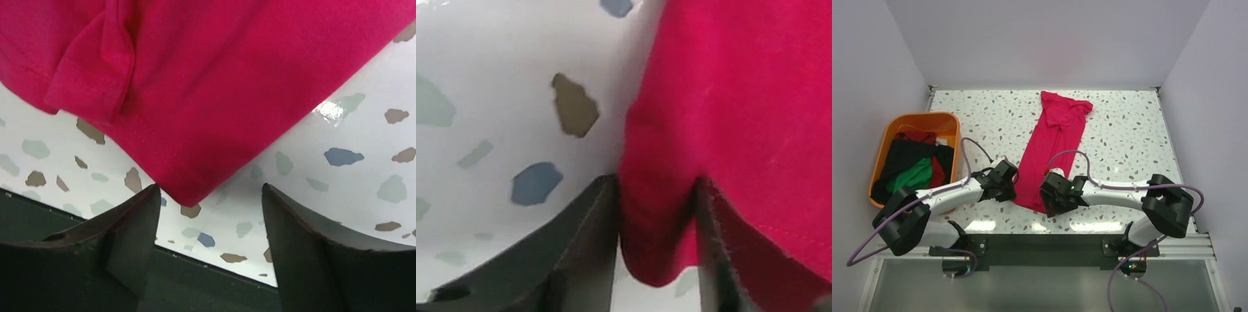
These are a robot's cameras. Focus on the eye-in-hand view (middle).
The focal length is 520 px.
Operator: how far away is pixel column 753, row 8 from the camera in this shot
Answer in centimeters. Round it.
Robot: The estimated depth of pixel column 753, row 8 from the camera is 13 cm.
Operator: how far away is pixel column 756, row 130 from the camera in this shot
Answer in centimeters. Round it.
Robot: The estimated depth of pixel column 756, row 130 from the camera is 15 cm.
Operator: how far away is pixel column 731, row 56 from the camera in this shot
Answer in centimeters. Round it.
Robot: The estimated depth of pixel column 731, row 56 from the camera is 13 cm.
